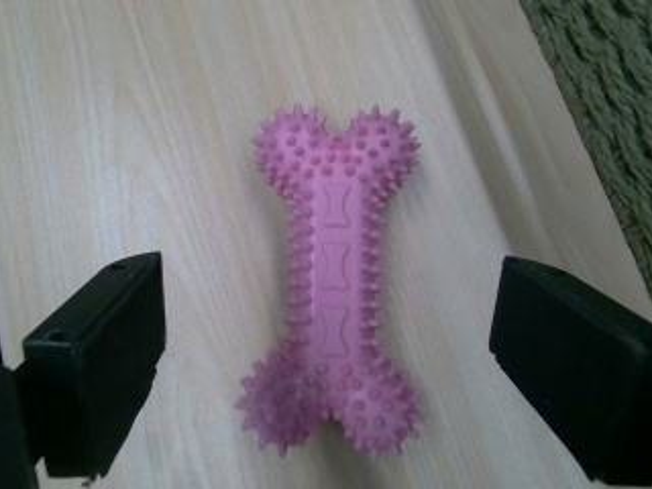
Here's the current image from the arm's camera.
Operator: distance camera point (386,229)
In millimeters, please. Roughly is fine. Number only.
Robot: 177
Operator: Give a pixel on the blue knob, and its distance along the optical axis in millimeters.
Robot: Not in this picture.
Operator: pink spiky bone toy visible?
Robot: Yes.
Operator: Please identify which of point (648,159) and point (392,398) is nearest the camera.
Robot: point (392,398)
